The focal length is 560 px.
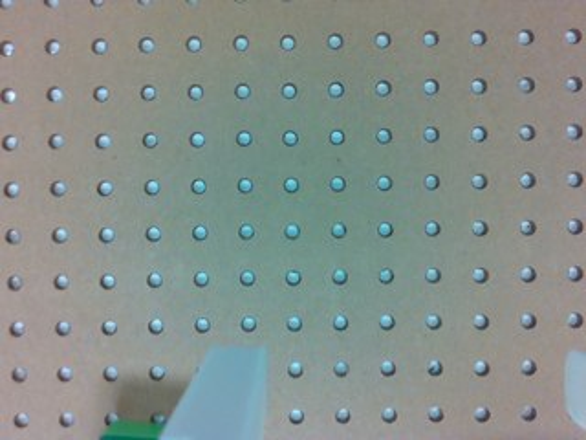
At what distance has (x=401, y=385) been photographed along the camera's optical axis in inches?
12.14

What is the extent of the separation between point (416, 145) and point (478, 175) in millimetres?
37

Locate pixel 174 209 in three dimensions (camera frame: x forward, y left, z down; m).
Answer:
(0.306, 0.065, -0.005)

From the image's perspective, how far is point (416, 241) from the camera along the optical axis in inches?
12.03

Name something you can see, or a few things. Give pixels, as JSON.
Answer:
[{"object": "green block", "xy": [138, 431]}]

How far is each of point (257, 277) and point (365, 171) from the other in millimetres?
83

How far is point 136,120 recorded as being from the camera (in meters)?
0.304

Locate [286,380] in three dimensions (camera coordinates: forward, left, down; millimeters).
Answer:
(309, 4, 88)

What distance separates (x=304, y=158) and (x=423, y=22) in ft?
0.314

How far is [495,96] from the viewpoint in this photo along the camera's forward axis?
0.303 meters

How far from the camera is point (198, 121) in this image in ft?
0.998

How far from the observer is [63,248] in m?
0.307

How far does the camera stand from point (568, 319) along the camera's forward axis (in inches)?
12.07

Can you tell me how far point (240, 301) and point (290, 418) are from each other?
0.071 meters

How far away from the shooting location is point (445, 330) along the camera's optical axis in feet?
1.008
